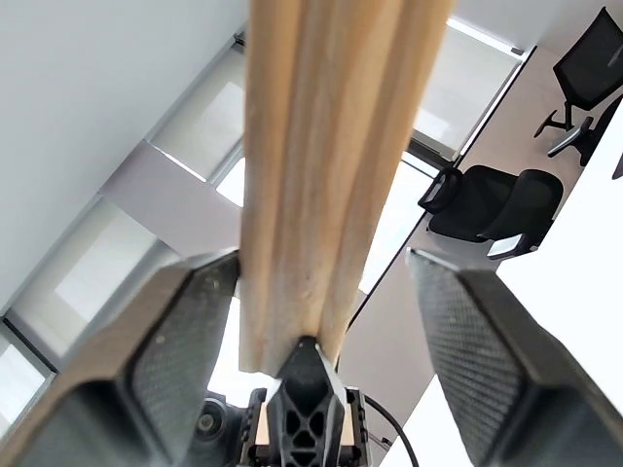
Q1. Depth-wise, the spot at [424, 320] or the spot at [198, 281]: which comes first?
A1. spot at [198, 281]

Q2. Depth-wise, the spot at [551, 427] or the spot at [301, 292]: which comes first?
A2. spot at [551, 427]

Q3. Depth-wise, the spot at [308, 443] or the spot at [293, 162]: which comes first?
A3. spot at [293, 162]

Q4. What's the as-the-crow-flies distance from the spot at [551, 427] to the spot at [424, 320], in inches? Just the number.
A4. 1.7

